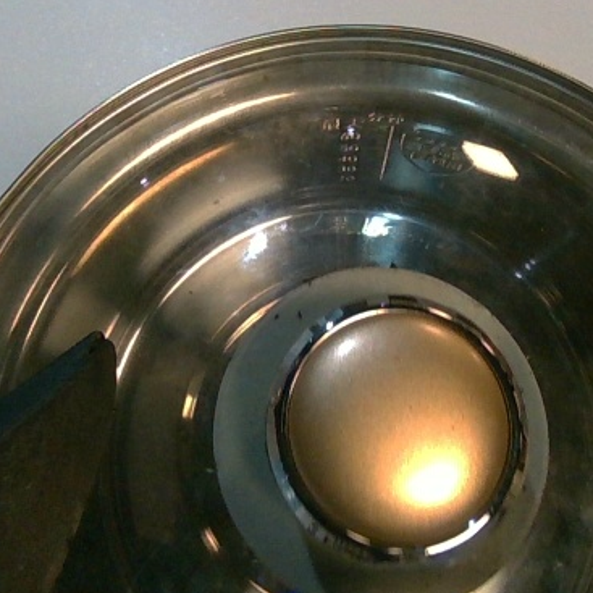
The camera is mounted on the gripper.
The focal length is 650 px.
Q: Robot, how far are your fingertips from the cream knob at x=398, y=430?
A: 15 millimeters, roughly.
